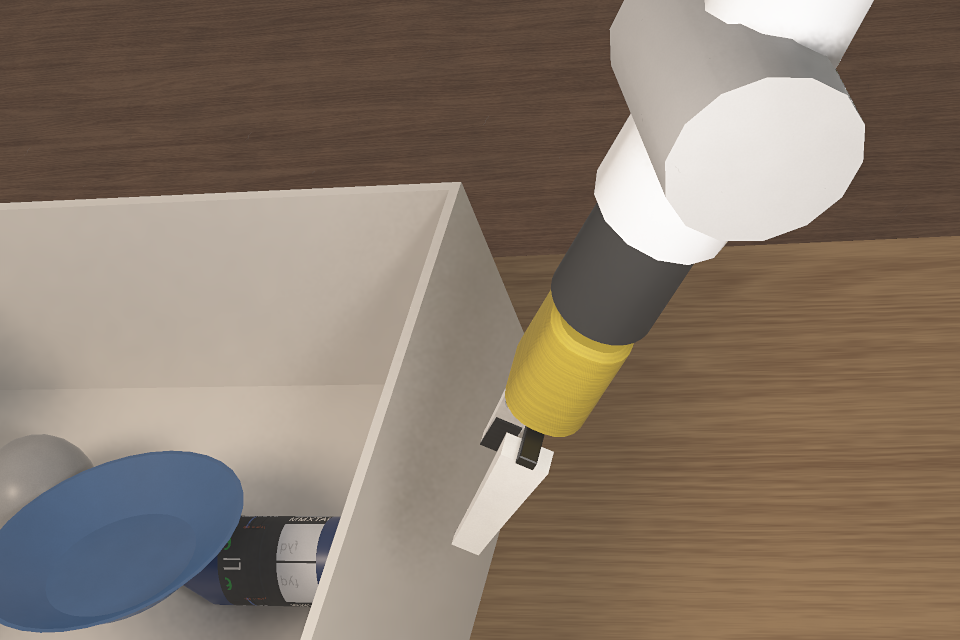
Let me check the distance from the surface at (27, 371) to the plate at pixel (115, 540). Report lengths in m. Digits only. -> 0.22
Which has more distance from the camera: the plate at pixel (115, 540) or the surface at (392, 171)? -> surface at (392, 171)
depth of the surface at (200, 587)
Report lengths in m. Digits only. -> 1.45
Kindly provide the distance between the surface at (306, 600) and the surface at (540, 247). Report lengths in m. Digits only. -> 1.47
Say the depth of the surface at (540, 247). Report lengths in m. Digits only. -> 2.87
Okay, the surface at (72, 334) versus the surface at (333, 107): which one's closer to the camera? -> surface at (72, 334)
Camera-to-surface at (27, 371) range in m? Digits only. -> 1.64
